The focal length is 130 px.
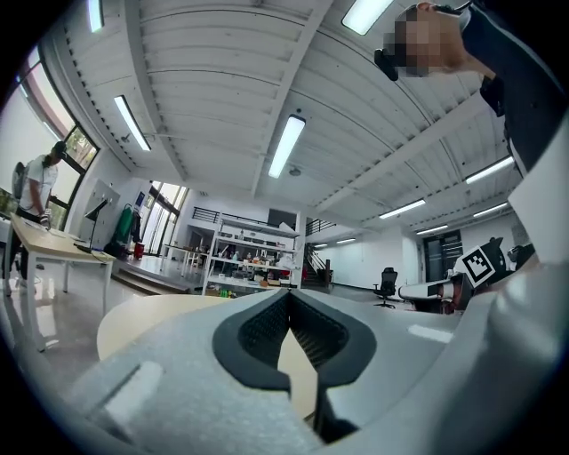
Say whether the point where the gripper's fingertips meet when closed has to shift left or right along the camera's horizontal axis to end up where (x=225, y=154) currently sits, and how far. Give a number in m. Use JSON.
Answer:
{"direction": "left", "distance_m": 1.088}

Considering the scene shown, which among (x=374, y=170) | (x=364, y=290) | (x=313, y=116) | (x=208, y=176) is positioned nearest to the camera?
(x=313, y=116)

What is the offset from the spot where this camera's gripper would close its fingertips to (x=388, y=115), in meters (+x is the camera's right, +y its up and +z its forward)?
(1.237, 1.374, 1.004)

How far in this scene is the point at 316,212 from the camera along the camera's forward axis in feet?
12.155

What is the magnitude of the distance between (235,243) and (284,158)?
1.847 m

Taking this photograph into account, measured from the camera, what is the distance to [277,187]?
304.0cm

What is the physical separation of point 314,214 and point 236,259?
7.661 ft

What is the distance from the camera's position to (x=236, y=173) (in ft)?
8.691

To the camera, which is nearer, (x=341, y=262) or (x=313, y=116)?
(x=313, y=116)

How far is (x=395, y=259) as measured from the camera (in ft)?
12.046

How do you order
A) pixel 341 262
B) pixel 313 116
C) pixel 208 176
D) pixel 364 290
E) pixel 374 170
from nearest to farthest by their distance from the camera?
pixel 313 116 → pixel 374 170 → pixel 208 176 → pixel 364 290 → pixel 341 262

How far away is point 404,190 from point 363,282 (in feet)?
12.155

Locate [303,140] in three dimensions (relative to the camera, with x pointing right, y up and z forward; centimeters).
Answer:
(26.3, 122.9, 177.3)

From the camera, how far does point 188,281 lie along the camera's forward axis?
2.595 metres

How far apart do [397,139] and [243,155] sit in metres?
2.445

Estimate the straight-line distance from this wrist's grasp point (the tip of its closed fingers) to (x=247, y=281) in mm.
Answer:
2679

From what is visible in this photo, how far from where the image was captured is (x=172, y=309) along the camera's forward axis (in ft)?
1.640

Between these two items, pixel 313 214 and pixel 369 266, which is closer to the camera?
pixel 313 214

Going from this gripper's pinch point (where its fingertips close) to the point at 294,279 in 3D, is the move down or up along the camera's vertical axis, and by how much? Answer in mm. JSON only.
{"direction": "down", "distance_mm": 1240}

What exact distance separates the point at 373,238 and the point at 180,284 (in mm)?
6052

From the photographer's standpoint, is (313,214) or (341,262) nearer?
(313,214)

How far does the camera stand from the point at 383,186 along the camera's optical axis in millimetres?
2374

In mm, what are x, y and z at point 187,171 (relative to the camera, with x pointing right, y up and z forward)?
(-2319, 1236, 2620)

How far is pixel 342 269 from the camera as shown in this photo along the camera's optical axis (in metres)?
5.445

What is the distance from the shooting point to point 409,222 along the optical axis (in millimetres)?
3586

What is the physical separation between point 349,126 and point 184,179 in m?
3.511

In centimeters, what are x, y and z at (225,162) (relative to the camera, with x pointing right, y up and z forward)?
(-116.4, 120.3, 232.4)
